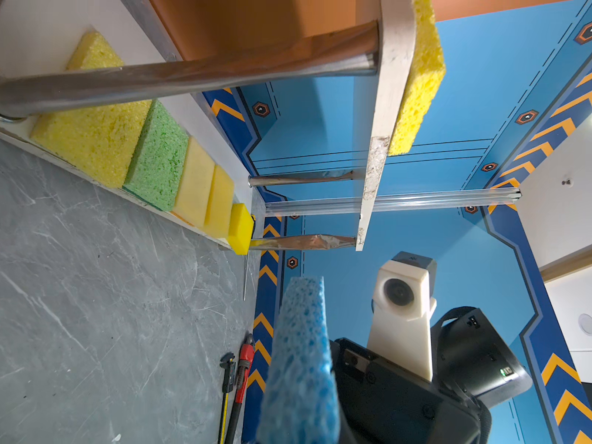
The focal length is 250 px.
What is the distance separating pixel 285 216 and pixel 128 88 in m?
0.893

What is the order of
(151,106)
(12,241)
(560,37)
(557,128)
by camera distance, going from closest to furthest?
(12,241) → (151,106) → (560,37) → (557,128)

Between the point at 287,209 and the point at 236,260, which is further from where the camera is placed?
the point at 287,209

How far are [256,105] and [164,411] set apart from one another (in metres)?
0.627

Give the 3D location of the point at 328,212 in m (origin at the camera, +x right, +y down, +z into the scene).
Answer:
(0.131, -0.038, 1.003)

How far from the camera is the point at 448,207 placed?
0.914 m

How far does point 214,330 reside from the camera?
1.944 feet

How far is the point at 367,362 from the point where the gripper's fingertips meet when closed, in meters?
0.121

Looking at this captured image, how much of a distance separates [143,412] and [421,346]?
1.394 ft

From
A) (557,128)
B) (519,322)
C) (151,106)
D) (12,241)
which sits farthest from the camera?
(519,322)

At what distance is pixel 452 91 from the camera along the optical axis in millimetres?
566

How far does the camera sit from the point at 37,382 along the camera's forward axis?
262 mm

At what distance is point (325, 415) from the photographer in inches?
2.39

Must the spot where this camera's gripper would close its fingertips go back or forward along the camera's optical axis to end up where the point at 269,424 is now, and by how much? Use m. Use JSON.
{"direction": "back", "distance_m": 0.034}

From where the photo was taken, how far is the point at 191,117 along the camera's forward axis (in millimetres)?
417

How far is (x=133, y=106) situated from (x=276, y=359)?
1.046ft

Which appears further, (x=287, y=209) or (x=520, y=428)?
(x=287, y=209)

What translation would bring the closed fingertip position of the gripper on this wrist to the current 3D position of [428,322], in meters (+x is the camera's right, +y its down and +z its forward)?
(0.091, 0.017, 0.078)

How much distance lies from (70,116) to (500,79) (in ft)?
2.472

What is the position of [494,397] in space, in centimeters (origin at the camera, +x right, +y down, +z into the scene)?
(17.6, 14.5, 21.6)

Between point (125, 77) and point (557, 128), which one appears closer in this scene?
point (125, 77)

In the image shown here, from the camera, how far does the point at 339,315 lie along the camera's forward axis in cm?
86.1

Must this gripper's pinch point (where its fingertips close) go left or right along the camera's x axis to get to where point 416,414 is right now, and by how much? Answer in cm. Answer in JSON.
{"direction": "right", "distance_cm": 7.6}

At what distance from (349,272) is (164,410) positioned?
25.40 inches

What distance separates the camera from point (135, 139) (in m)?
0.287

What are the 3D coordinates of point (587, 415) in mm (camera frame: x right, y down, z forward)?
(763, 471, 633)

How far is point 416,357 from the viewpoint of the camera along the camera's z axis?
0.184m
